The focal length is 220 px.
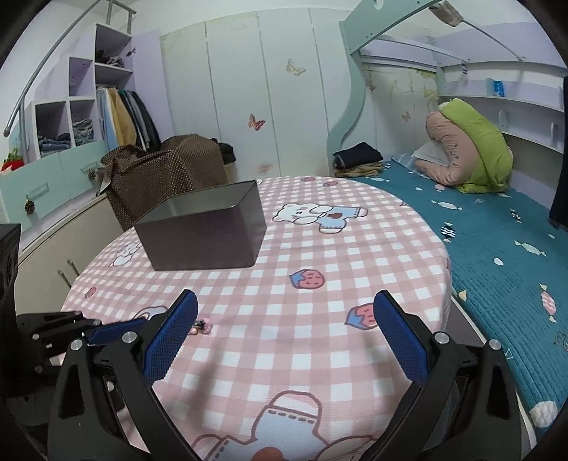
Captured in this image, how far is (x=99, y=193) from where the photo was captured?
79.5 centimetres

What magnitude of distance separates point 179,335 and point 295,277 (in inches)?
5.07

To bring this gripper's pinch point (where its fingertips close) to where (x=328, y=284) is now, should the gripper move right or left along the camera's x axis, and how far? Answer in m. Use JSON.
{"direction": "right", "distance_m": 0.037}

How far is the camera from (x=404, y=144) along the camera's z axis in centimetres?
153.3

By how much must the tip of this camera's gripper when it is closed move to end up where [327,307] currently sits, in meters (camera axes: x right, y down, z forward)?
(0.033, 0.023, 0.030)

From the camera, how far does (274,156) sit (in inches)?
61.63

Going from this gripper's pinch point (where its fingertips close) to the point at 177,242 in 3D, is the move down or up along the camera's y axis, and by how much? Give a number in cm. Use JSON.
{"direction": "up", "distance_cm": 2.4}

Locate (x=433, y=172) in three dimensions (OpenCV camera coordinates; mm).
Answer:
(949, -368, 1120)

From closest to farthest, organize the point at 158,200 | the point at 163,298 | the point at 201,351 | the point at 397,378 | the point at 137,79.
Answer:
the point at 397,378, the point at 201,351, the point at 163,298, the point at 158,200, the point at 137,79

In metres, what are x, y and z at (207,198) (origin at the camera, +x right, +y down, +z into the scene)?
(-0.106, -0.045, 0.288)

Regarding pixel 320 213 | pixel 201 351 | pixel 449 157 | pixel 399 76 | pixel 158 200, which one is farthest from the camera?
pixel 399 76

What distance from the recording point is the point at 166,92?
47.84 inches

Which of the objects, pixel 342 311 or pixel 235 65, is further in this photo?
pixel 235 65

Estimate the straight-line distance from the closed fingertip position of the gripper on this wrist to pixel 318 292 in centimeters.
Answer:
5.7

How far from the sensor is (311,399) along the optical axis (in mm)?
96

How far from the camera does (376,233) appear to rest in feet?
0.780

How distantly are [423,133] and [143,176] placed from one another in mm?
2051

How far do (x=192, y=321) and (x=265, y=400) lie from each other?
6.4cm

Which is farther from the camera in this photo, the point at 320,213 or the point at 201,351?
the point at 320,213

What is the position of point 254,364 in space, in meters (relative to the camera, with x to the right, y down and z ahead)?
(-0.019, 0.088, 0.124)

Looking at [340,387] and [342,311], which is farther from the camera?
[342,311]

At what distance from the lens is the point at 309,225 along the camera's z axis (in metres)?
0.286

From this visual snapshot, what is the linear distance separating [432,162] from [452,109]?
16.09 inches

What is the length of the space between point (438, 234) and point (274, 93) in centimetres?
136.7

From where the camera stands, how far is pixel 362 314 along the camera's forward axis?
5.75 inches

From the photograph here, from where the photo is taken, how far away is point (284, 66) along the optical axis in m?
1.254

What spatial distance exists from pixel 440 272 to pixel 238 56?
1.720 metres
